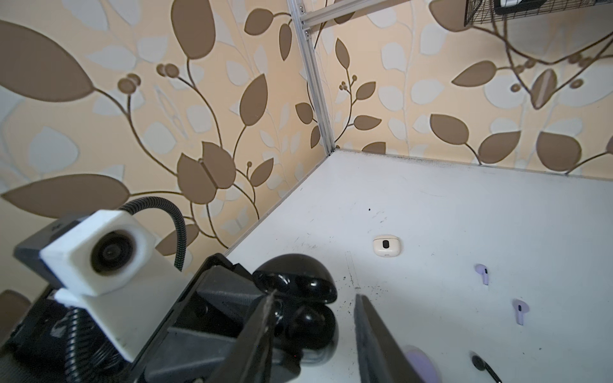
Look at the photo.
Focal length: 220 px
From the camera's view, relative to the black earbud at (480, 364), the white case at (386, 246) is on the left.
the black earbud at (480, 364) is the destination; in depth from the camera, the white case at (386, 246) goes closer
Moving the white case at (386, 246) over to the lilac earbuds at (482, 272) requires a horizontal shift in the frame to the right.
